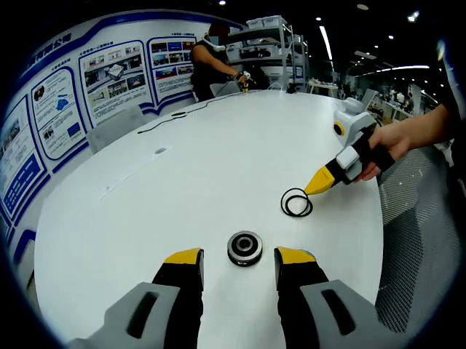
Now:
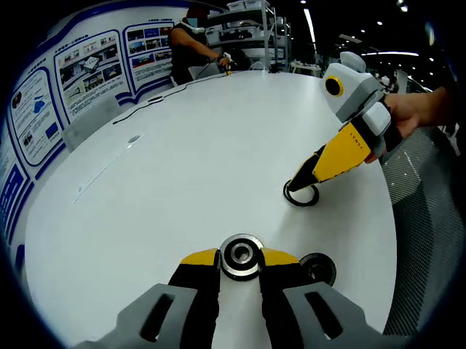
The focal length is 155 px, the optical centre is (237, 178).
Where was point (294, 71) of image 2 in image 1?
[312, 90]
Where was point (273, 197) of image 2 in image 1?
[273, 207]
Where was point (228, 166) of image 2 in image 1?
[240, 181]
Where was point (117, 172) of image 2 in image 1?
[144, 178]
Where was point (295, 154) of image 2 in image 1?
[298, 173]
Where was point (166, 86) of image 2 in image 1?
[188, 99]
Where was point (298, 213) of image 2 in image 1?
[292, 222]
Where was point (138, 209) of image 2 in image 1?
[163, 209]
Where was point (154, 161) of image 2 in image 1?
[178, 171]
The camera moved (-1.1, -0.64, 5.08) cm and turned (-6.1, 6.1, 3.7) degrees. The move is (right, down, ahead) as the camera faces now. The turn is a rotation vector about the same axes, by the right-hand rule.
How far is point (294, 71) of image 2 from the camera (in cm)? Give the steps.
Match in image 1: (312, 90)
Lens distortion: too large to triangulate
Depth ≈ 380.6 cm
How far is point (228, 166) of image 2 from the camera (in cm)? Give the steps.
Match in image 1: (240, 181)
Lens distortion: small
With the camera's turn undone = (240, 181) rotated by (6.1, -6.1, -3.7) degrees = (223, 165)
Parallax in x = 223 − 228 = -5 px, too small to triangulate
Depth ≈ 23.7 cm
